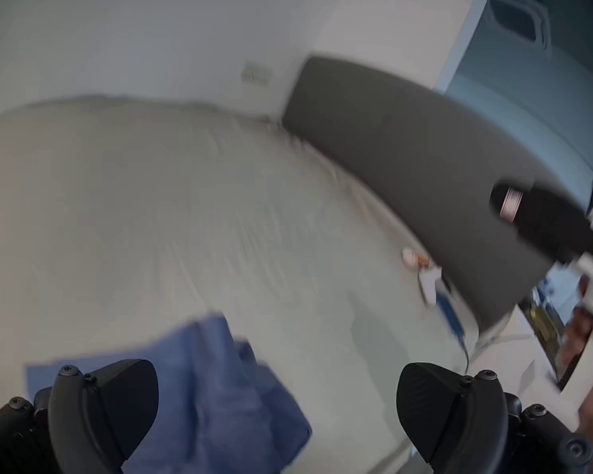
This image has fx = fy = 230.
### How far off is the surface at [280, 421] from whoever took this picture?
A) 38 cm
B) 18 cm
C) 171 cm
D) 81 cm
B

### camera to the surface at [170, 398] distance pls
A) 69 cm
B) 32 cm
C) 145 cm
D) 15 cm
D

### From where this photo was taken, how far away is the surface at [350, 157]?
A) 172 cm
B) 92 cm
B

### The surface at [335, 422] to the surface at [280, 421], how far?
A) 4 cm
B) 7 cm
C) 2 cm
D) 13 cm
B

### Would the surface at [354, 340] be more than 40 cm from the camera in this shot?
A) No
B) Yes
A

